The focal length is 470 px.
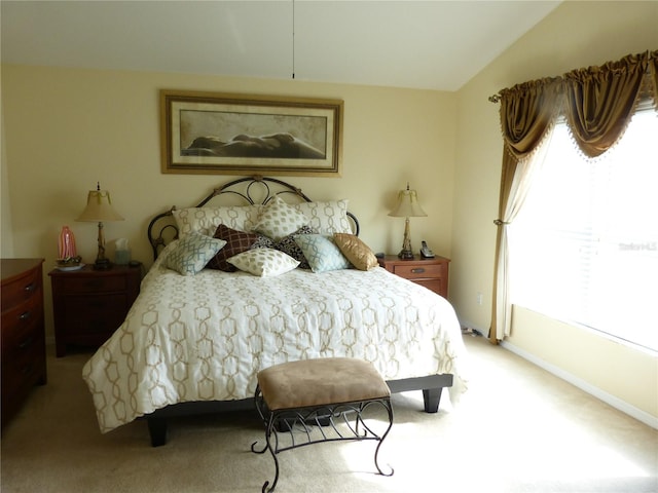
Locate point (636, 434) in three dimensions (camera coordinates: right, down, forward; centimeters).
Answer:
(171, 105, 258)

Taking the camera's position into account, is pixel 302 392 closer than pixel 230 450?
Yes

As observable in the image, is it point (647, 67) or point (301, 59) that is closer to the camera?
point (647, 67)

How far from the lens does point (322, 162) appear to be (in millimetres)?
4473

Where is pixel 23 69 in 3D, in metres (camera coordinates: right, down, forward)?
(-2.49, -1.44, 3.79)

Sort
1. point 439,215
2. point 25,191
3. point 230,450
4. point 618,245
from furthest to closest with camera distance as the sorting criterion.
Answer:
1. point 439,215
2. point 25,191
3. point 618,245
4. point 230,450

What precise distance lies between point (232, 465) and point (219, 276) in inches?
49.7

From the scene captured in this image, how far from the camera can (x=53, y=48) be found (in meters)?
3.62

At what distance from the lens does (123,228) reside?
4113 mm

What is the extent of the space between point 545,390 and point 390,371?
4.19 ft

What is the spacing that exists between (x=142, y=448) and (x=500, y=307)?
2898 mm

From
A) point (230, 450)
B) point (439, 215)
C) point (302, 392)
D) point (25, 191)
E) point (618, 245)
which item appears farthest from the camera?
point (439, 215)

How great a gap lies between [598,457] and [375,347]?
49.0 inches

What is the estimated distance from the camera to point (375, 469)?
7.37 ft

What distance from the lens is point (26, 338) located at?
2822 mm

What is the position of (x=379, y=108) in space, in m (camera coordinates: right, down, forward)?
(0.50, -1.36, 4.57)

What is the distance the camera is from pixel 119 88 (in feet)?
13.1

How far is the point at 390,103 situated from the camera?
4590 millimetres

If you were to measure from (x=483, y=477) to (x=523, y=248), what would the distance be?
216cm

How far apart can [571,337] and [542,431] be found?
0.92 m

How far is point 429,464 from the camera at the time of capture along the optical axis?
2295mm

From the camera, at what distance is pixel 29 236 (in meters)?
3.93

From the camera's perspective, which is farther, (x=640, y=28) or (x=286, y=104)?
(x=286, y=104)
